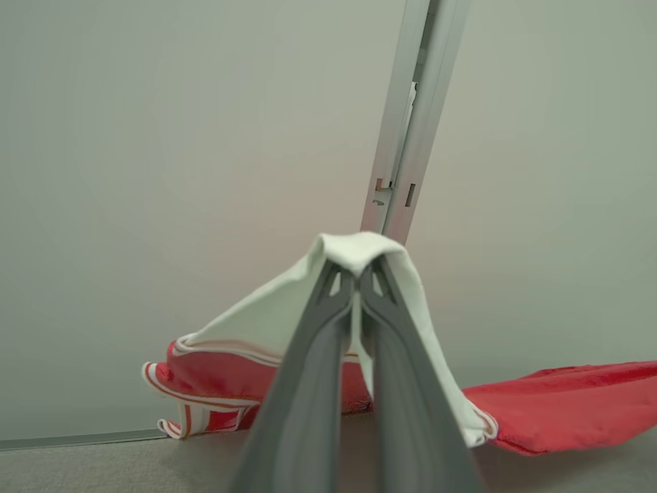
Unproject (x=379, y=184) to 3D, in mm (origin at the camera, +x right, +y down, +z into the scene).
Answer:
(72, -87, 474)

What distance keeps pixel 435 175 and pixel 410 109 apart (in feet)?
0.33

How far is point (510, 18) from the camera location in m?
0.42

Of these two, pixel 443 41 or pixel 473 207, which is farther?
pixel 473 207

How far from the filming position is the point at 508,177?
0.52 meters

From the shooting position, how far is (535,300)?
2.100ft

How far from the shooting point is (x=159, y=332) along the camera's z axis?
0.48 meters

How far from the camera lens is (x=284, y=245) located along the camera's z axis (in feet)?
1.56

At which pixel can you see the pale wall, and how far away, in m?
[101,167], 0.386 m

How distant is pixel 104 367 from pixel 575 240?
0.79m

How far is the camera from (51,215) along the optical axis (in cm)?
39.5

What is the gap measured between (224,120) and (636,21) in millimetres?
614

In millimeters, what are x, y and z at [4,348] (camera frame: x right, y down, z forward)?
(-409, 130, 445)

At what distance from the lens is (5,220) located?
386 millimetres

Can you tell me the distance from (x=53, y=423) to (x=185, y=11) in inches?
22.48

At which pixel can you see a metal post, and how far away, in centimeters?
(413, 96), 43.9 centimeters

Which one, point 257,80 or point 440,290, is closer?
point 257,80

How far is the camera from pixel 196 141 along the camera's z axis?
39.7 cm

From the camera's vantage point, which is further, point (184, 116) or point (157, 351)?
point (157, 351)
